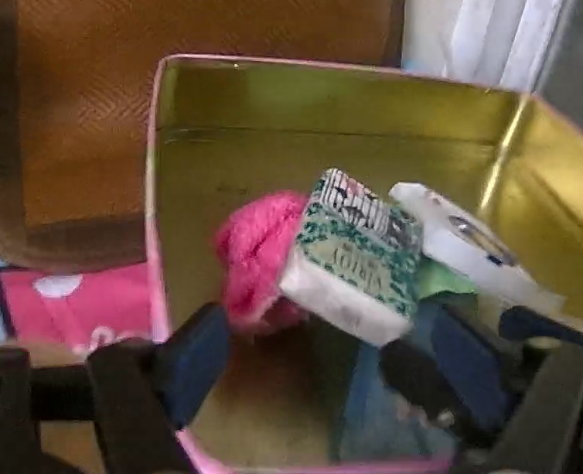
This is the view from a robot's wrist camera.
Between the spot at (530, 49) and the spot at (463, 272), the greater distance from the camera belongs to the spot at (530, 49).
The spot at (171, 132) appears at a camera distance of 0.401 metres.
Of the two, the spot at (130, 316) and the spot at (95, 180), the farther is the spot at (95, 180).
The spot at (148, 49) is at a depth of 0.398 metres.
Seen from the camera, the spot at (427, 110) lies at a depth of 0.441 metres.
